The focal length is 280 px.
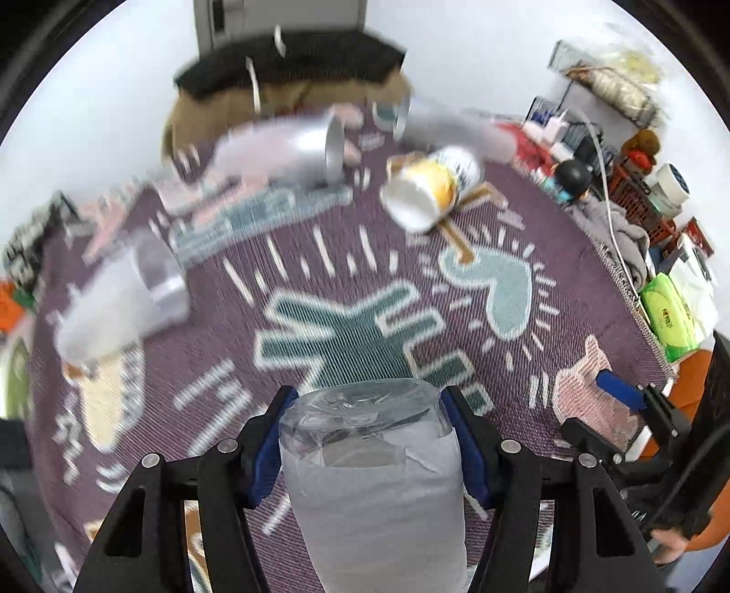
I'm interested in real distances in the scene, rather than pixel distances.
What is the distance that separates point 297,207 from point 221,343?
165mm

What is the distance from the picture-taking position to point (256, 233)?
0.869ft

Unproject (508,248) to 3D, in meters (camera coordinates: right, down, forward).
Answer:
(0.160, -0.078, 0.286)

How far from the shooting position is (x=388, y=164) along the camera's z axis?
333mm

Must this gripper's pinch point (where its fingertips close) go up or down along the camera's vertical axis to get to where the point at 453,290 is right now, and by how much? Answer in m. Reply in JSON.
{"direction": "up", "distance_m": 0.059}

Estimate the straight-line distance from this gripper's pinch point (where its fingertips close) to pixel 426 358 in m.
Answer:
0.103

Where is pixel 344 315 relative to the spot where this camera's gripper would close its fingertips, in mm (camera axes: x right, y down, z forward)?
(-19, -36, 101)

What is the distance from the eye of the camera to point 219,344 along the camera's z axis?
0.694ft

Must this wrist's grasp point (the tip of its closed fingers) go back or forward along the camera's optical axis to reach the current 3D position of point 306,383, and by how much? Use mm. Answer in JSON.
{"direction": "forward", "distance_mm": 75}

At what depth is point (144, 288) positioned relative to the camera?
15.3 cm

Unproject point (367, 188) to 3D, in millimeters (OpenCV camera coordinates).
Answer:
(0, -151, 307)

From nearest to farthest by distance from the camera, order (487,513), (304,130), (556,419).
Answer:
1. (487,513)
2. (556,419)
3. (304,130)

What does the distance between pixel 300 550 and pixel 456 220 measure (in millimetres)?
351

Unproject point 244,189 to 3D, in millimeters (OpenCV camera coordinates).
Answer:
(-151, -156, 295)

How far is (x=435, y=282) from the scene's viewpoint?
10.06 inches

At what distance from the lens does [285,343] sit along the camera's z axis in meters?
0.218

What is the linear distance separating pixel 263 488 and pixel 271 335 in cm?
16.3

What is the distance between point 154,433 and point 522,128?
81.1cm

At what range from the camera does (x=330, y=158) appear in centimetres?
25.8

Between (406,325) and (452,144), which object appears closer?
(406,325)

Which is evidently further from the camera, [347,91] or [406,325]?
[347,91]

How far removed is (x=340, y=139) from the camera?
0.282m

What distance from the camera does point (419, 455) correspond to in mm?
82

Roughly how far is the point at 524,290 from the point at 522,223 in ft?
0.367

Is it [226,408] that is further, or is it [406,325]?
[406,325]

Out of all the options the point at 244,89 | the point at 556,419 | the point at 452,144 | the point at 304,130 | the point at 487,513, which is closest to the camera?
the point at 487,513

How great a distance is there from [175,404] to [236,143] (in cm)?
28.9
